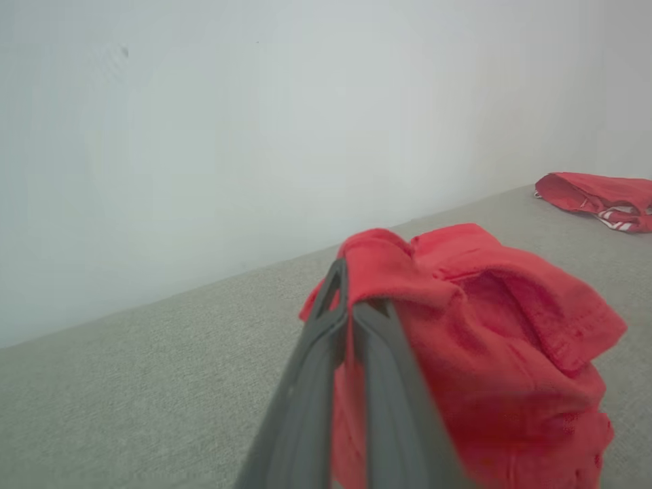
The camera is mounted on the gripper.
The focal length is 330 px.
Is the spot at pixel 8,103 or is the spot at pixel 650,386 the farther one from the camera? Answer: The spot at pixel 8,103
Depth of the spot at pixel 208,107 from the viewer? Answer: 44.8 centimetres
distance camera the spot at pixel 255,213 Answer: 52.5 centimetres
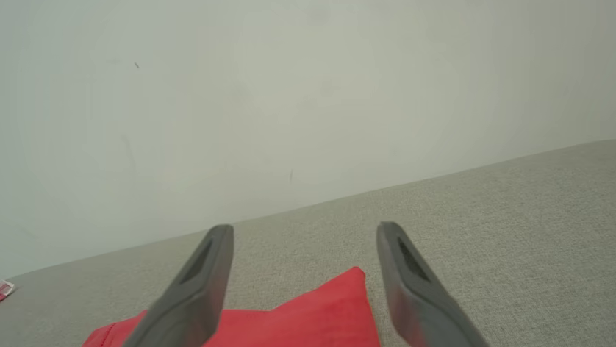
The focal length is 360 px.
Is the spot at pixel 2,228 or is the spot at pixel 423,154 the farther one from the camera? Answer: The spot at pixel 2,228
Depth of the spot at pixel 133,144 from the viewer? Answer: 65.8 centimetres
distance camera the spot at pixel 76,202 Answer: 71.1 centimetres
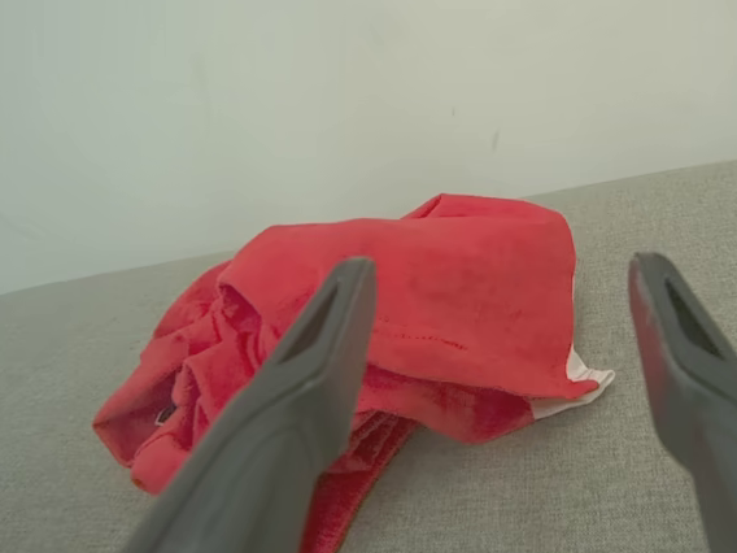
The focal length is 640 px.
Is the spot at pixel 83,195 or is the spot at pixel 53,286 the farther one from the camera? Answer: The spot at pixel 83,195
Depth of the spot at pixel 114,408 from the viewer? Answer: 29.4 centimetres
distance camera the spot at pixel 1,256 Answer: 87.5 centimetres
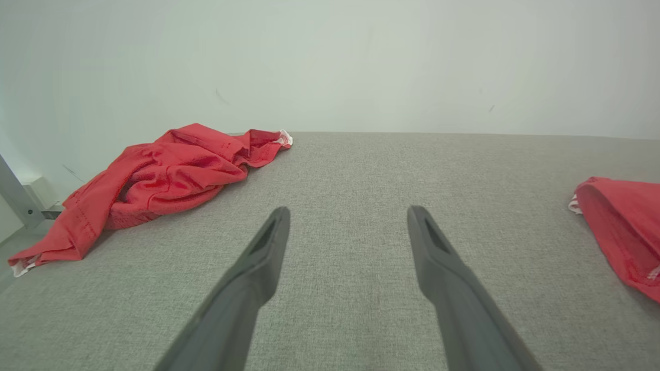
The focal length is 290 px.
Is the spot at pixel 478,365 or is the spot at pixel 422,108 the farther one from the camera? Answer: The spot at pixel 422,108
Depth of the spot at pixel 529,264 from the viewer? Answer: 21.5 centimetres
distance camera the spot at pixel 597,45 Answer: 52.6 centimetres
